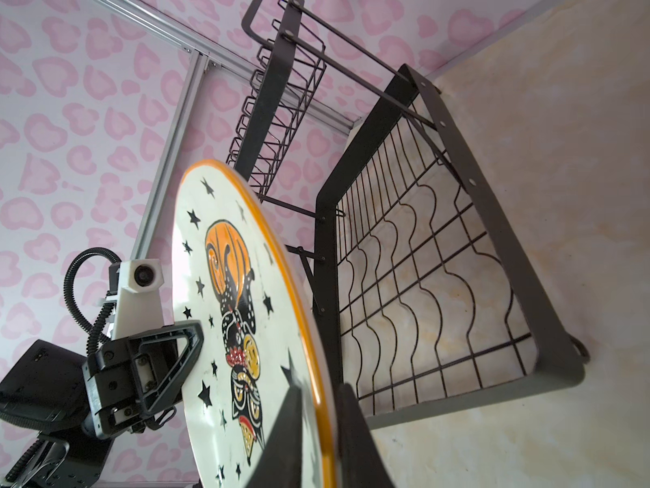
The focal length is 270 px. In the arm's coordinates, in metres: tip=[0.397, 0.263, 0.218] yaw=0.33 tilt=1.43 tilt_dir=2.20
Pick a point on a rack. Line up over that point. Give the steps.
Rack: pixel (441, 329)
Going straight down, the gripper lands at: (618, 451)
Gap right in the image ≈ -0.070 m
Gap up in the image ≈ 0.101 m
Image right, in the arm's axes = (cos(yaw), sin(yaw)) = (cos(0.33), sin(0.33)) = (0.946, 0.324)
Image up, in the arm's axes = (-sin(yaw), cos(yaw)) = (-0.324, 0.946)
Move = gap right · image right + gap up · image up = -0.070 · (0.946, 0.324) + 0.101 · (-0.324, 0.946) = (-0.099, 0.073) m
New position = tip + move = (0.397, 0.263) + (-0.099, 0.073) = (0.298, 0.336) m
Distance to move = √((-0.099)² + 0.073²) = 0.123 m
Already lined up (within 0.02 m)? 0.123 ≥ 0.02, so no
